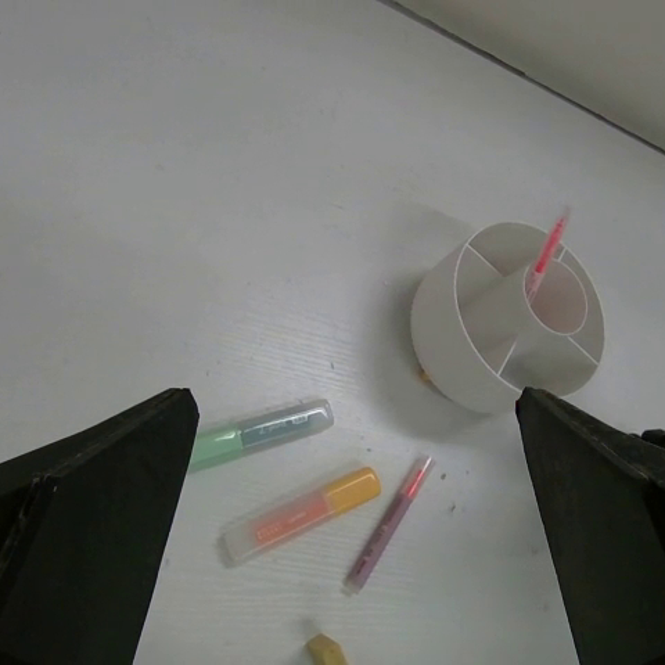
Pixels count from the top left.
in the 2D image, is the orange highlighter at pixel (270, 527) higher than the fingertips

no

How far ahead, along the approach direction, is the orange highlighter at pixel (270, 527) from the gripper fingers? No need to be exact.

~5 centimeters

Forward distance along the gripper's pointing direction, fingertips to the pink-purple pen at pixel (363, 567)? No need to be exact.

~4 centimeters

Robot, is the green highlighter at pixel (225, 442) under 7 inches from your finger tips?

no

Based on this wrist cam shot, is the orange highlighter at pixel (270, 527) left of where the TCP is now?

yes

